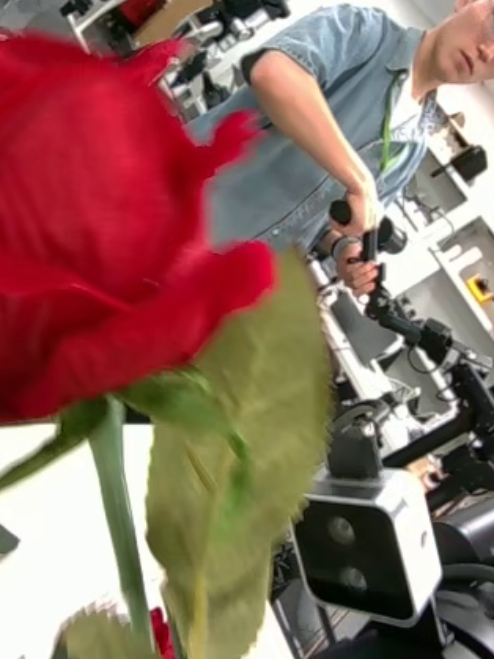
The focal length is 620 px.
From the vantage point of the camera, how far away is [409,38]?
1.29 meters

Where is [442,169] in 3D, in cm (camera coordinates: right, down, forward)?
(182.8, -150.2, 564.6)

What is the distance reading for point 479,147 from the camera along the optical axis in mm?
5525

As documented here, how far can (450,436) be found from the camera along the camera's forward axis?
1061mm

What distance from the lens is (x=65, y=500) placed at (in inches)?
28.12

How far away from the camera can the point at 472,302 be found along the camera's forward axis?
538.4 centimetres

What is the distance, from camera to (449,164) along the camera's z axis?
5.60 meters

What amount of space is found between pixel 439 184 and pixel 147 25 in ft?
10.04

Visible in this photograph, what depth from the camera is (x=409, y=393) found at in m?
3.09

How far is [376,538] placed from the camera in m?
0.21

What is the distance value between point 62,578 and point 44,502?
8.0 centimetres

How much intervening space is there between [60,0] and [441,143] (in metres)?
4.24

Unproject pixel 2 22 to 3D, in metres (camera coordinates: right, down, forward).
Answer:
(-1.022, -1.280, 2.432)

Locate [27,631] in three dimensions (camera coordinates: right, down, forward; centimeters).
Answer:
(-19.8, 27.1, 58.0)

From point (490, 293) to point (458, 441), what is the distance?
473.4 cm

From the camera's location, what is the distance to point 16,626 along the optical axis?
57.3 centimetres
